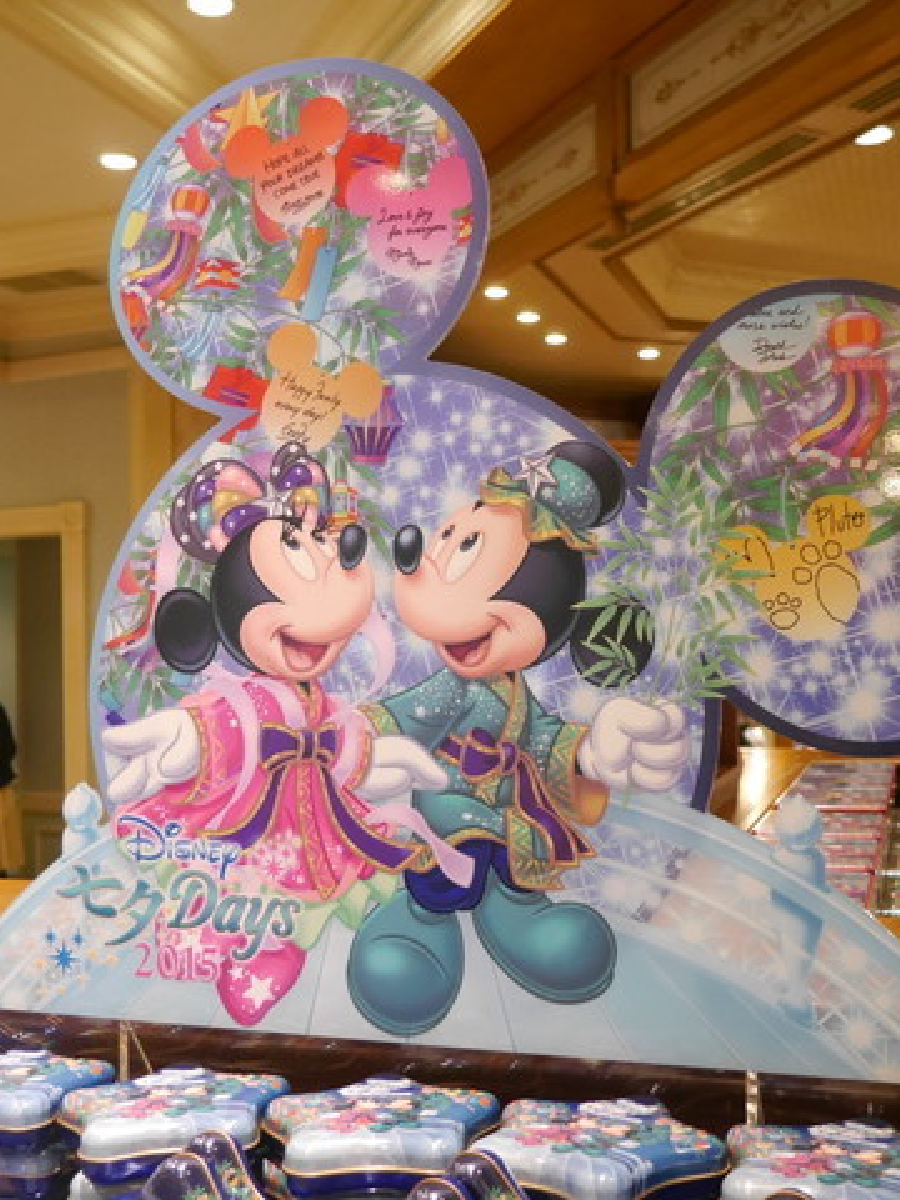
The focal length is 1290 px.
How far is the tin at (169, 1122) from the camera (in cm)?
100.8
